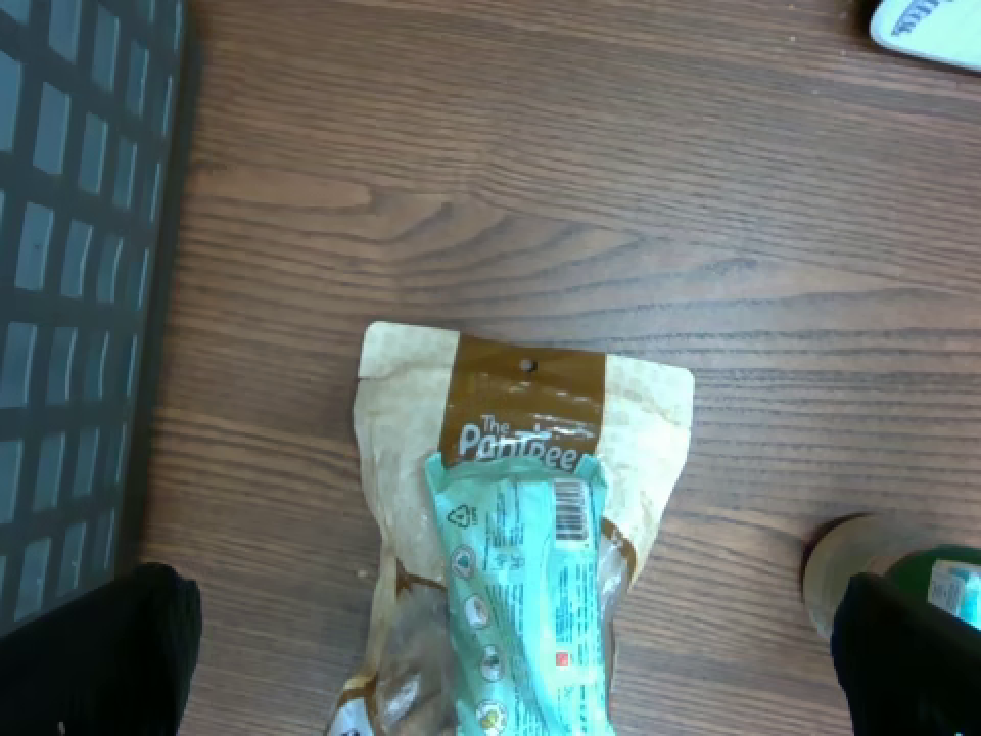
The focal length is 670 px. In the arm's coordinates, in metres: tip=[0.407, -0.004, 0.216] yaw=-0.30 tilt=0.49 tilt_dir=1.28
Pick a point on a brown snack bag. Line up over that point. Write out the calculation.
Brown snack bag: at (473, 399)
Where the gripper would land: (508, 467)
Error right in the picture ≈ -0.016 m
Error up in the picture ≈ 0.029 m
Picture right, in the arm's axes = (cos(yaw), sin(yaw)) = (cos(-0.30), sin(-0.30)) = (0.955, -0.296)
Picture up, in the arm's axes = (-sin(yaw), cos(yaw)) = (0.296, 0.955)
Move = error right × picture right + error up × picture up = -0.016 × (0.955, -0.296) + 0.029 × (0.296, 0.955) = (-0.007, 0.032) m
Target = tip + move = (0.407, -0.004) + (-0.007, 0.032) = (0.400, 0.028) m
Length of the move = √((-0.007)² + 0.032²) = 0.033 m
Lined up before moving (within 0.02 m)? 0.033 ≥ 0.02, so no
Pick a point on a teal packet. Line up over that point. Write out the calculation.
Teal packet: at (518, 510)
Where the gripper would land: (508, 467)
Error right in the picture ≈ 0.004 m
Error up in the picture ≈ -0.016 m
Picture right, in the arm's axes = (cos(yaw), sin(yaw)) = (cos(-0.30), sin(-0.30)) = (0.955, -0.296)
Picture up, in the arm's axes = (-sin(yaw), cos(yaw)) = (0.296, 0.955)
Move = error right × picture right + error up × picture up = 0.004 × (0.955, -0.296) + (-0.016) × (0.296, 0.955) = (-0.001, -0.016) m
Target = tip + move = (0.407, -0.004) + (-0.001, -0.016) = (0.406, -0.020) m
Length of the move = √((-0.001)² + (-0.016)²) = 0.016 m
Lined up before moving (within 0.02 m)? 0.016 < 0.02, so yes
